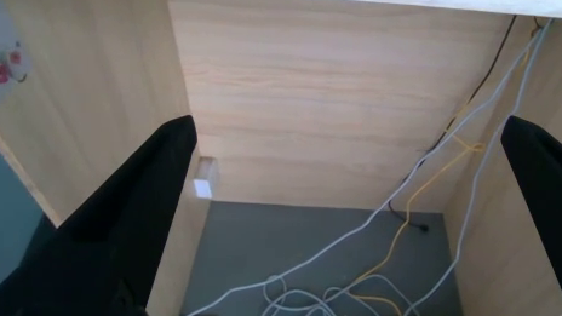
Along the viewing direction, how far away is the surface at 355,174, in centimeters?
about 117.8 cm
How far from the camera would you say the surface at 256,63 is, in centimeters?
about 91.9 cm
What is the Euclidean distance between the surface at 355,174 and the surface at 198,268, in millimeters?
about 523 mm
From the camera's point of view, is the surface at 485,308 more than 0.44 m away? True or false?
true
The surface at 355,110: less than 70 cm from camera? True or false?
false
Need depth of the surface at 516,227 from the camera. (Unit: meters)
about 0.845 m
